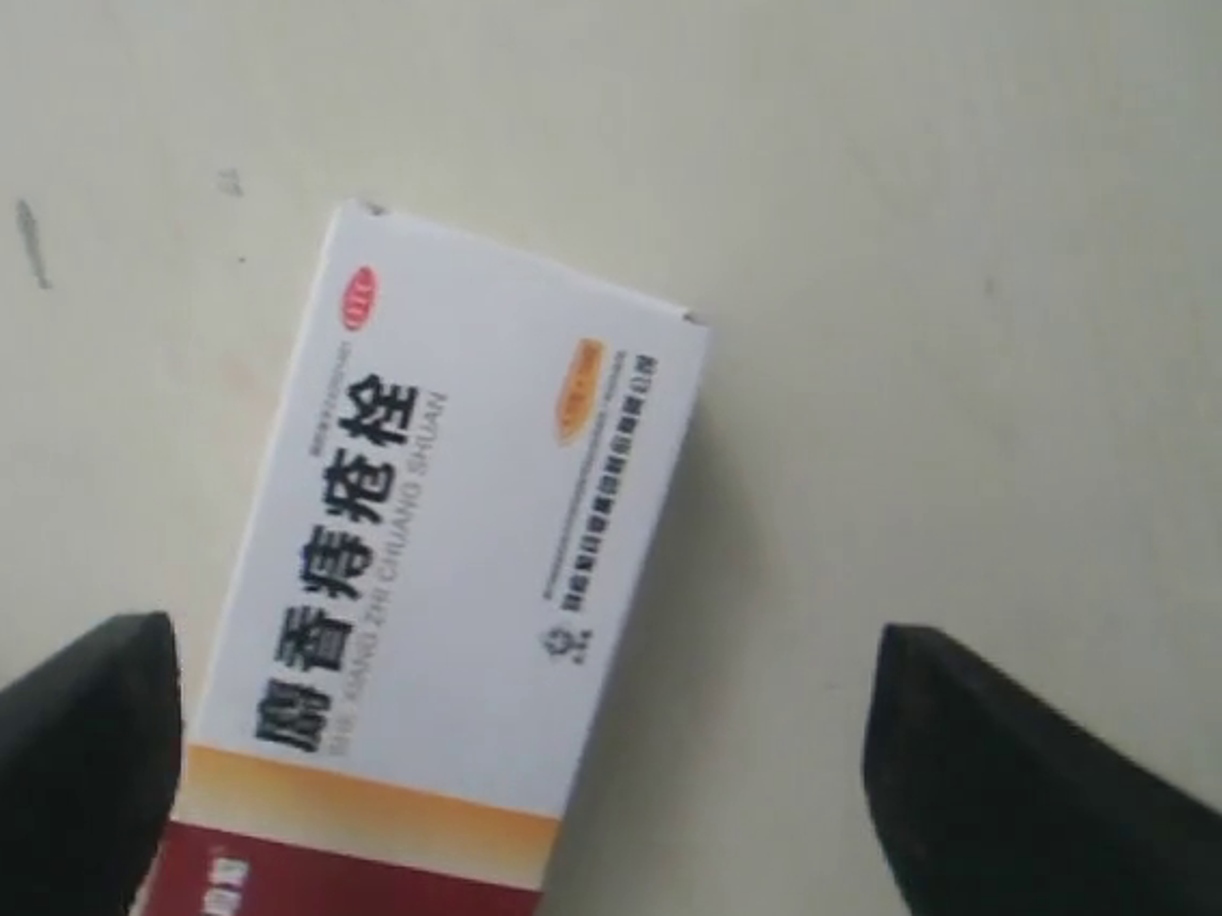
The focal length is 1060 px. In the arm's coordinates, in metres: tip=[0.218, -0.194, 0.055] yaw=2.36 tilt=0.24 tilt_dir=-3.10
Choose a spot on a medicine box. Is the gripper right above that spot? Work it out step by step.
Medicine box: pixel (457, 634)
Going straight down, the gripper lands at: (496, 583)
Offset right in the picture ≈ -0.006 m
Offset up in the picture ≈ -0.008 m
Picture right, in the arm's axes = (cos(yaw), sin(yaw)) = (cos(2.36), sin(2.36)) = (-0.710, 0.704)
Picture up, in the arm's axes = (-sin(yaw), cos(yaw)) = (-0.704, -0.710)
Move = offset right × picture right + offset up × picture up = -0.006 × (-0.710, 0.704) + (-0.008) × (-0.704, -0.710) = (0.010, 0.001) m
Target = tip + move = (0.218, -0.194) + (0.010, 0.001) = (0.228, -0.193) m
Length of the move = √(0.010² + 0.001²) = 0.010 m
Lined up (within 0.02 m)? 0.010 < 0.02, so yes
